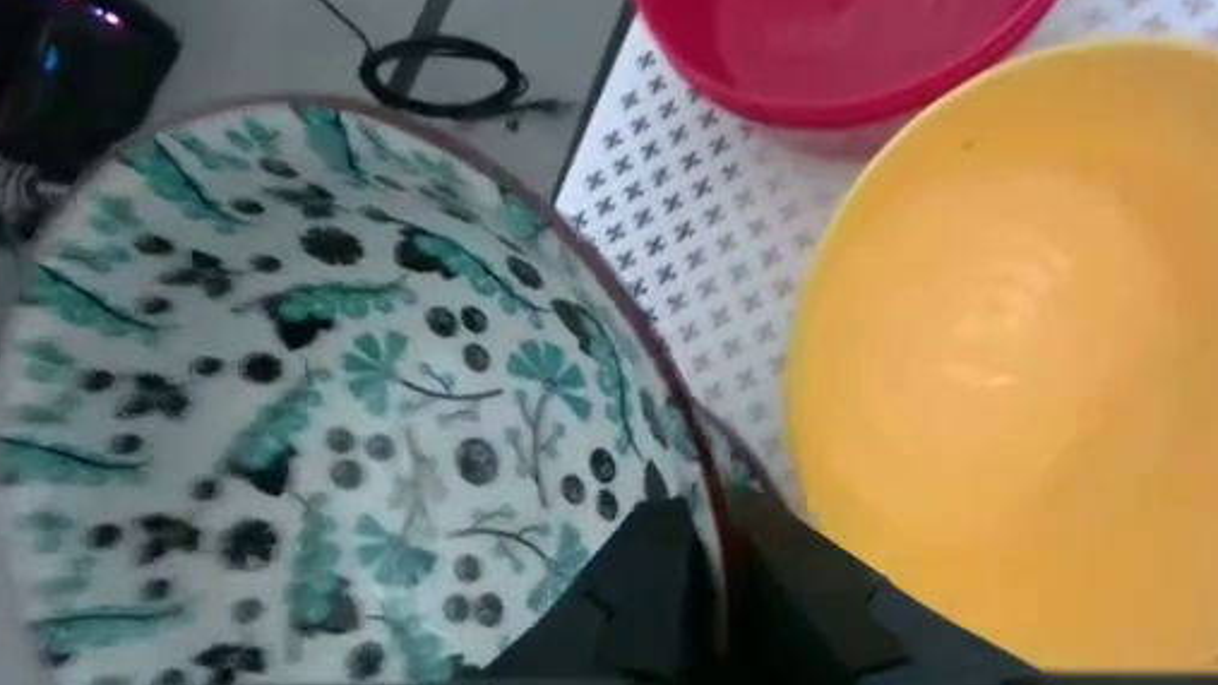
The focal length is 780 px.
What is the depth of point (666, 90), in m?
0.28
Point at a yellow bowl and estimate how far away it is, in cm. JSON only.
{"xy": [1087, 368], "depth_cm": 20.8}
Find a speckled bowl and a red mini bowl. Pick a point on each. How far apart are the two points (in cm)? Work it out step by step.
Speckled bowl: at (344, 417), depth ~ 17.2 cm
Red mini bowl: at (820, 30), depth ~ 25.4 cm
Difference across the image ~ 17.6 cm
Depth difference = 25.4 - 17.2 = 8.2 cm
Total distance = sqrt(difference across the image**2 + depth difference**2) = sqrt(17.6**2 + 8.2**2) = 19.4 cm
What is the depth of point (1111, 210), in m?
0.19
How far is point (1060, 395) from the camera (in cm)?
21.0
